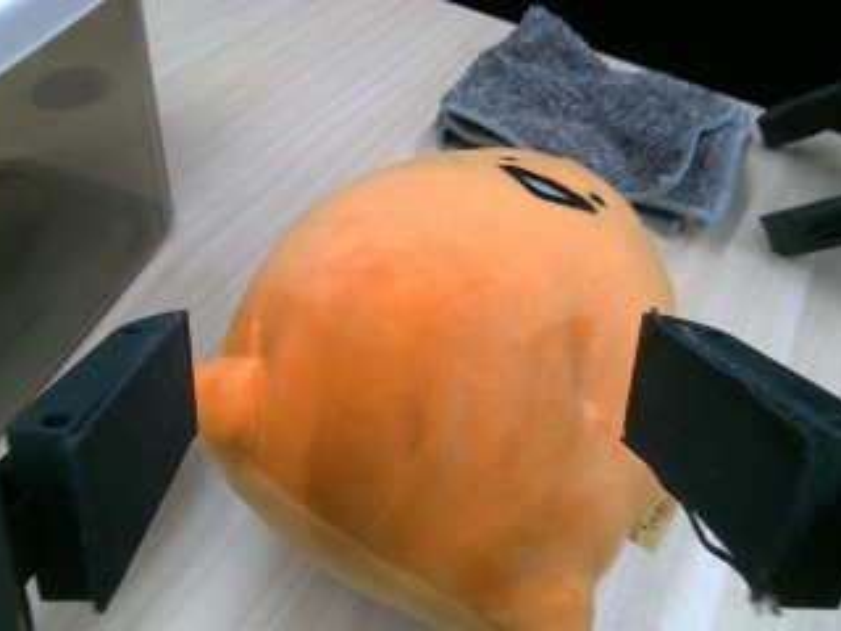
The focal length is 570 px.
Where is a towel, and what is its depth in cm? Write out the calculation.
Position in the image: (608, 116)
Endpoints: (469, 66), (737, 174)
Apparent size = √((737 − 469)² + (174 − 66)²) = 289 px
True size ≈ 15.2 cm
Depth = focal length × true size ÷ apparent size = 570 × 15.2 ÷ 289 = 30.0 cm
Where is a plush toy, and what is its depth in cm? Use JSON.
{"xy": [437, 382], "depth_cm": 11.9}
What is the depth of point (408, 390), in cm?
12.0
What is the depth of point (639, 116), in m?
0.305
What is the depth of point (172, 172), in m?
0.305
